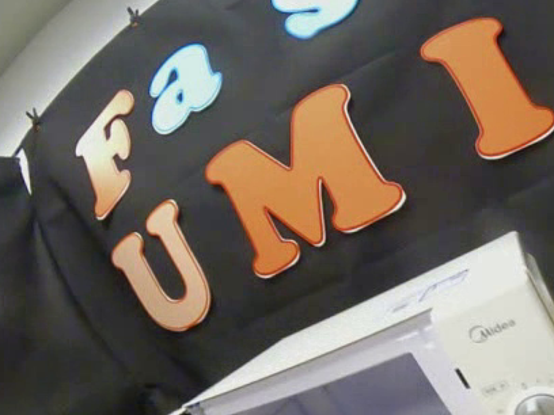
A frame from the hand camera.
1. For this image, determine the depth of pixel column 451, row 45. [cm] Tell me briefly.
Somewhere near 70.3 cm.
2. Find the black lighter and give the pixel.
There isn't a black lighter in this view.
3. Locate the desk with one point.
There isn't a desk in this view.
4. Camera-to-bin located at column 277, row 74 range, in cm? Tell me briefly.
I can't tell, because I don't see any bin.
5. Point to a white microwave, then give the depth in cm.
column 530, row 364, 25.0 cm
